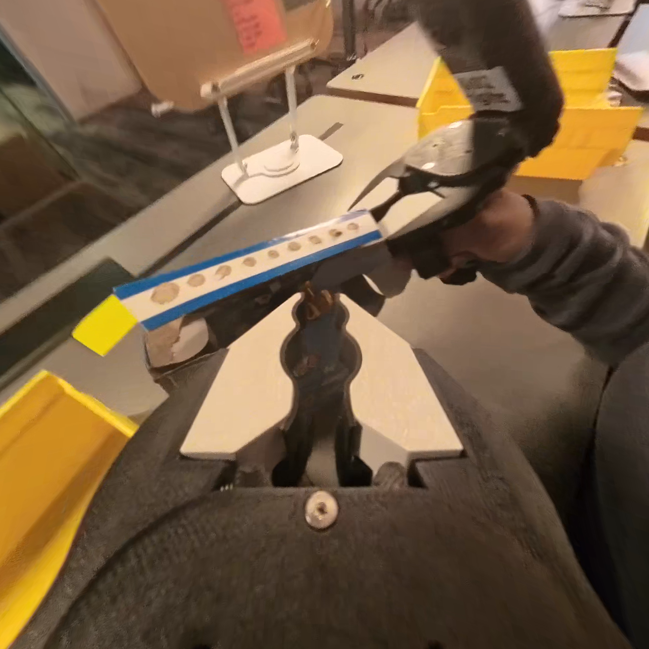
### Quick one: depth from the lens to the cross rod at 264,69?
42.9 centimeters

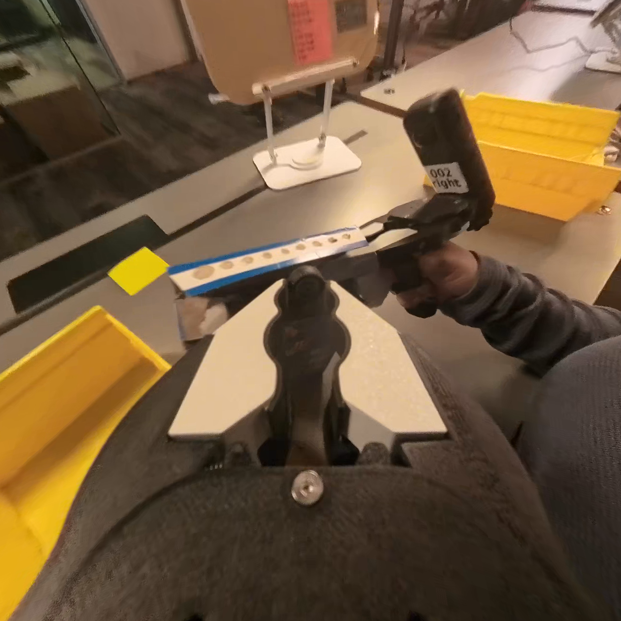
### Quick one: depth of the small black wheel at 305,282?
13.7 centimeters

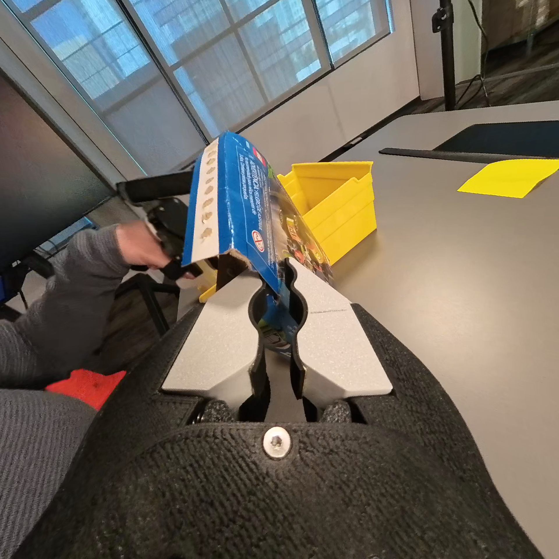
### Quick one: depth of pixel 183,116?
234.1 centimeters

